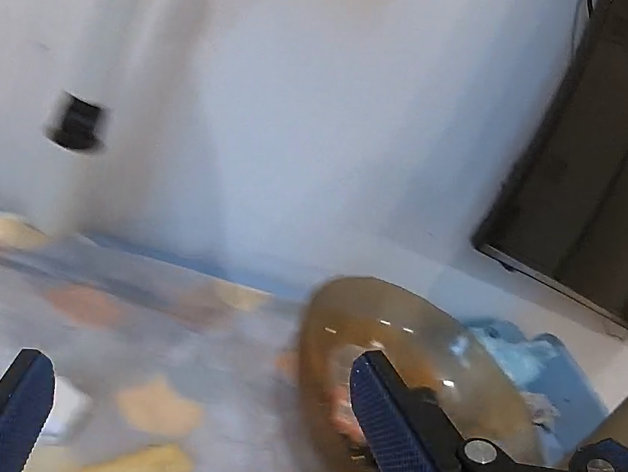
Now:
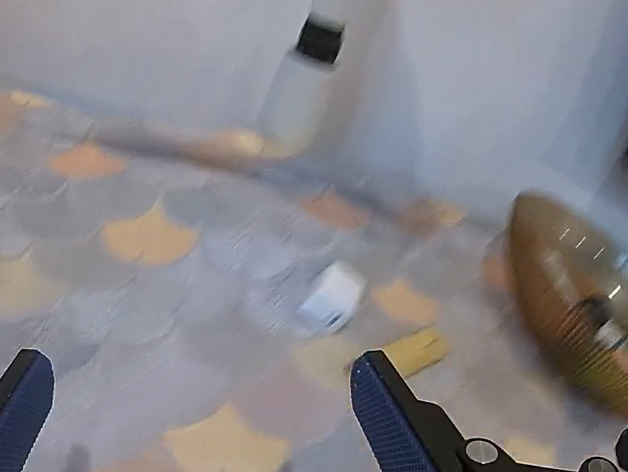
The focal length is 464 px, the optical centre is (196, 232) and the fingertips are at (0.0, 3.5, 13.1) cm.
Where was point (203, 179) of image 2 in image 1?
out of view
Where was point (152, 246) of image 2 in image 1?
out of view
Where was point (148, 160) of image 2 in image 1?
out of view
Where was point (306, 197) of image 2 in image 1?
[59, 291]
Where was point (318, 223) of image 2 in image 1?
[64, 320]
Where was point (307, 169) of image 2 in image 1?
[66, 259]
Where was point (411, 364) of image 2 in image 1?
out of view
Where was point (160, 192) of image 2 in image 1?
out of view
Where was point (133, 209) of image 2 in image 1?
out of view
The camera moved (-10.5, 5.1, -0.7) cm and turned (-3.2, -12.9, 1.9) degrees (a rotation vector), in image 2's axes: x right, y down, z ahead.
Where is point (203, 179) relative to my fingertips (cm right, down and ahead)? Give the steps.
Same point in image 1: out of view, so can't triangulate
Depth ≈ 33.6 cm
Right of the camera = (x - centre x) * depth / focal length = (203 - 196) * 33.6 / 464 = 0.5 cm
Down from the camera = (y - centre y) * depth / focal length = (179 - 232) * 33.6 / 464 = -3.8 cm
From the fingertips = (right, down, depth) - fingertips = (0.5, -3.8, 33.6) - (0.0, 3.5, 13.1) = (0.5, -7.3, 20.5) cm
If I closed now, would that point be between the fingertips? no
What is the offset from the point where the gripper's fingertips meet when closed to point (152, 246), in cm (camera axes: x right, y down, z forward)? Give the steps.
Same point in image 1: out of view, so can't triangulate
Depth ≈ 28.6 cm
Right of the camera = (x - centre x) * depth / focal length = (152 - 196) * 28.6 / 464 = -2.7 cm
Down from the camera = (y - centre y) * depth / focal length = (246 - 232) * 28.6 / 464 = 0.9 cm
From the fingertips = (right, down, depth) - fingertips = (-2.7, 0.9, 28.6) - (0.0, 3.5, 13.1) = (-2.7, -2.6, 15.5) cm
If I closed now, would that point be between the fingertips? no
